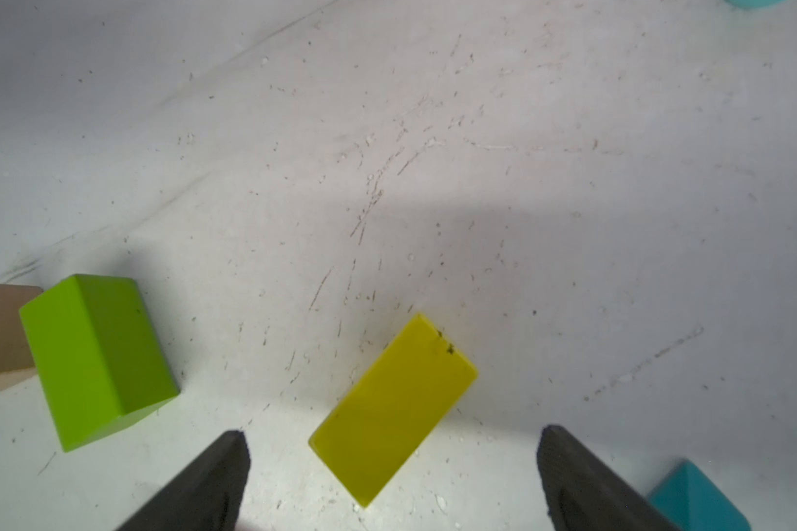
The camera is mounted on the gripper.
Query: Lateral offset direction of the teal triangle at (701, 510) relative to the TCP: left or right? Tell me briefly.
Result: Right.
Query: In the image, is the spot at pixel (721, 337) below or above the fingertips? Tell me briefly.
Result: The spot at pixel (721, 337) appears above the fingertips in the image.
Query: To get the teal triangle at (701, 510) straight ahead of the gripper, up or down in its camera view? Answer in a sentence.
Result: Shift down.
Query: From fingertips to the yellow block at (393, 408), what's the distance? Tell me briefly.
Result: Close to 2.2 cm.
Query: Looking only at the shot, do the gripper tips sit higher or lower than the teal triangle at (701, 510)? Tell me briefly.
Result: In the shot, the gripper tips appear higher than the teal triangle at (701, 510).
